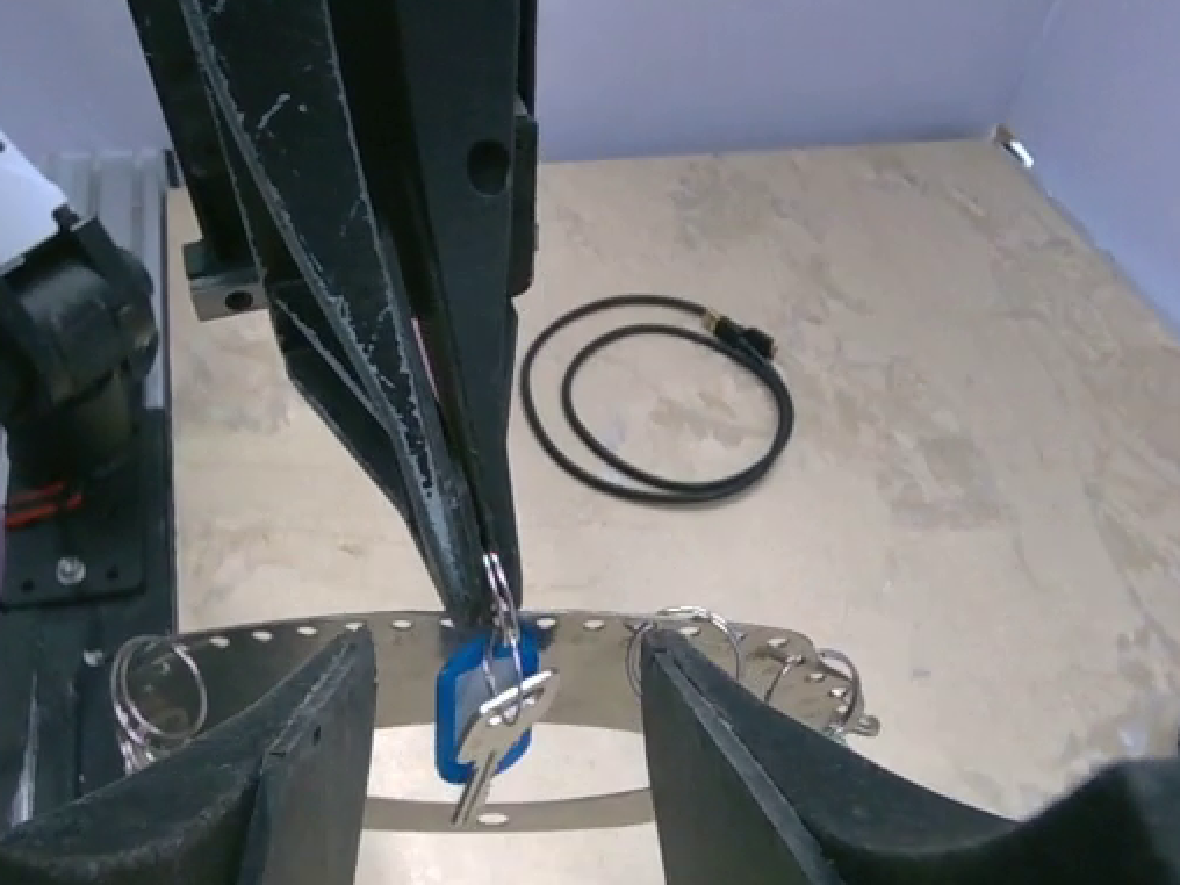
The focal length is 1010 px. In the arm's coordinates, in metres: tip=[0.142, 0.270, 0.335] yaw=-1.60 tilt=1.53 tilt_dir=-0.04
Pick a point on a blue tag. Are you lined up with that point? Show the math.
Blue tag: at (458, 681)
Going straight down, the gripper lands at: (486, 769)
Gap right in the image ≈ -0.006 m
Gap up in the image ≈ 0.012 m
Image right, in the arm's axes = (cos(yaw), sin(yaw)) = (cos(-1.60), sin(-1.60)) = (-0.029, -1.000)
Image up, in the arm's axes = (-sin(yaw), cos(yaw)) = (1.000, -0.029)
Move = gap right · image right + gap up · image up = -0.006 · (-0.029, -1.000) + 0.012 · (1.000, -0.029) = (0.012, 0.006) m
Target = tip + move = (0.142, 0.270) + (0.012, 0.006) = (0.154, 0.276) m
Length of the move = √(0.012² + 0.006²) = 0.013 m
Lined up (within 0.02 m)? 0.013 < 0.02, so yes
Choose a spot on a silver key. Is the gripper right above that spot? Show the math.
Silver key: at (500, 723)
Going straight down, the gripper lands at: (486, 769)
Gap right in the image ≈ 0.002 m
Gap up in the image ≈ 0.008 m
Image right, in the arm's axes = (cos(yaw), sin(yaw)) = (cos(-1.60), sin(-1.60)) = (-0.029, -1.000)
Image up, in the arm's axes = (-sin(yaw), cos(yaw)) = (1.000, -0.029)
Move = gap right · image right + gap up · image up = 0.002 · (-0.029, -1.000) + 0.008 · (1.000, -0.029) = (0.008, -0.002) m
Target = tip + move = (0.142, 0.270) + (0.008, -0.002) = (0.150, 0.268) m
Length of the move = √(0.008² + (-0.002)²) = 0.008 m
Lined up (within 0.02 m)? 0.008 < 0.02, so yes
